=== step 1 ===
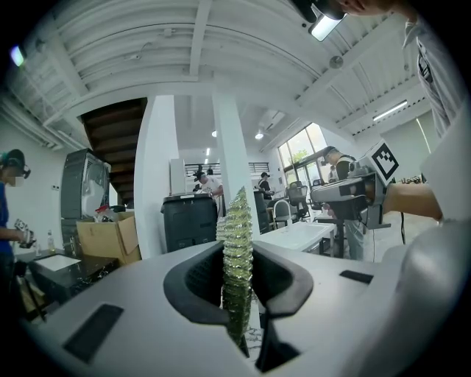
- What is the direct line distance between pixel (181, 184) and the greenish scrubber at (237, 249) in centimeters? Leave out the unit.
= 228.8
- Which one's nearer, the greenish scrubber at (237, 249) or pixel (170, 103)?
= greenish scrubber at (237, 249)
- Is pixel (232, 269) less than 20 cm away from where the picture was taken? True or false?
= true
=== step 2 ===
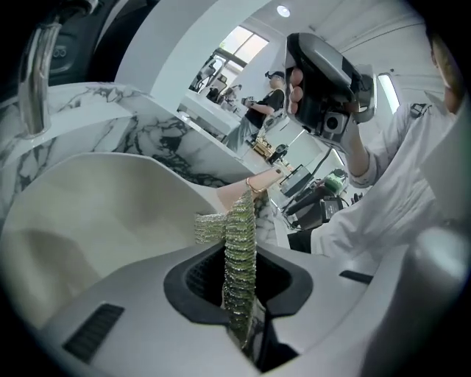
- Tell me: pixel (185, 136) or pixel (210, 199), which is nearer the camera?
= pixel (210, 199)
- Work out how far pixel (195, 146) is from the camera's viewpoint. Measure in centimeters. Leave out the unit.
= 21.1
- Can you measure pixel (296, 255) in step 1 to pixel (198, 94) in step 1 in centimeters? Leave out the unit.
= 191.1
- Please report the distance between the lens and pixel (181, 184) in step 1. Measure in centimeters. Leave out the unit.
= 210.6
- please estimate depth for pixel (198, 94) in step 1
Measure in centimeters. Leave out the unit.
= 128.4
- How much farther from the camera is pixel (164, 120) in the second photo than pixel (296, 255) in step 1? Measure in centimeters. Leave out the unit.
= 11.5
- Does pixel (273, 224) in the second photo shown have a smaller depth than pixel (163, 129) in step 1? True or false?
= true
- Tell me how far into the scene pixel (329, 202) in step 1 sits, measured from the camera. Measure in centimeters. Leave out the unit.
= 19.5
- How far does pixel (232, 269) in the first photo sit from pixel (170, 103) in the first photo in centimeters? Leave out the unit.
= 321.7
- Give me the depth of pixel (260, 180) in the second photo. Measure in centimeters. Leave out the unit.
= 18.9
